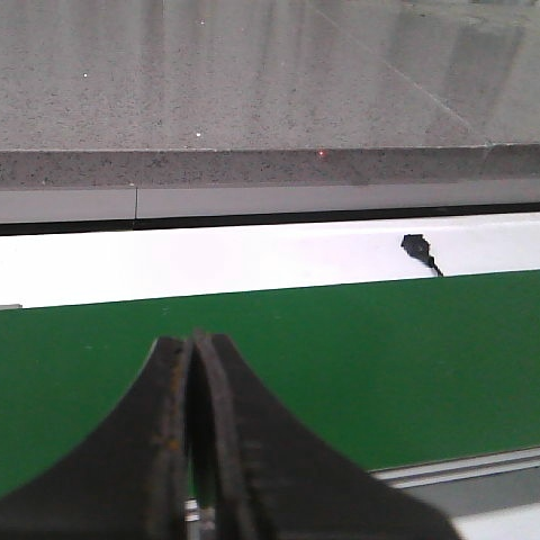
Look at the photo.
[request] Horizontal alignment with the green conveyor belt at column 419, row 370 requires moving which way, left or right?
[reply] Right.
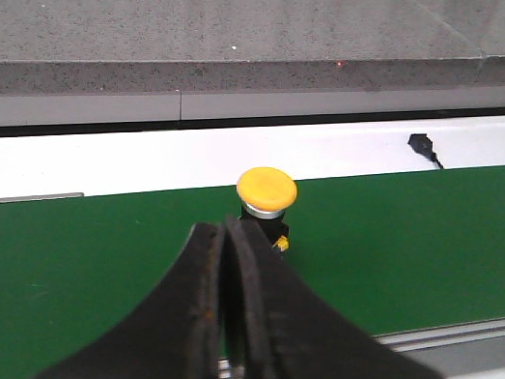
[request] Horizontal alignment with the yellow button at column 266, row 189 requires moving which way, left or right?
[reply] Right.
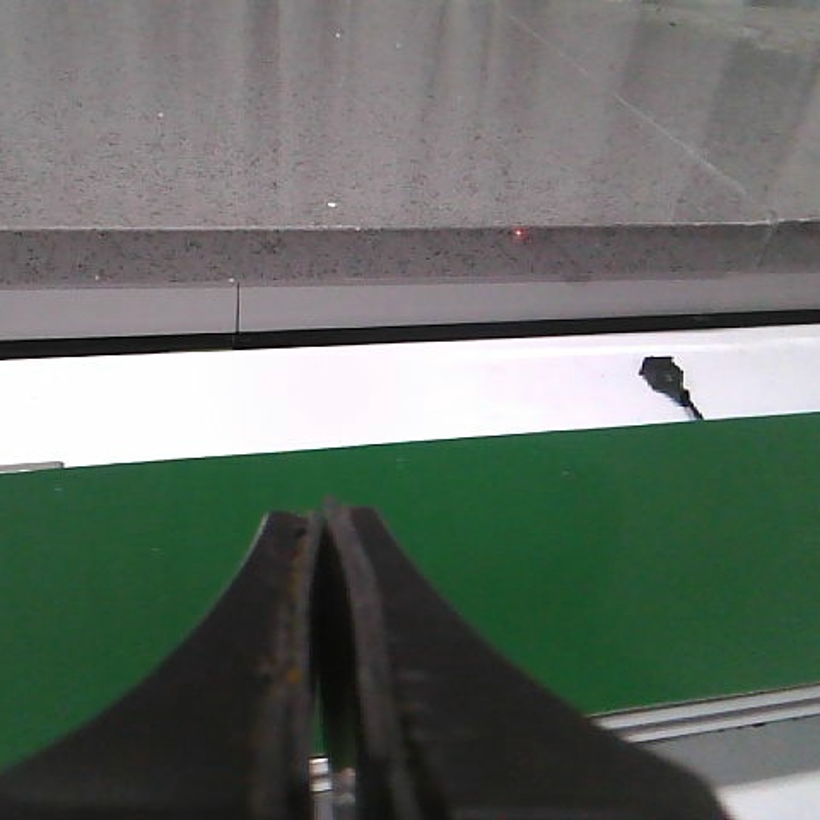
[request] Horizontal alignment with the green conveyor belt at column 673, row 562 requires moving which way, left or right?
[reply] Right.
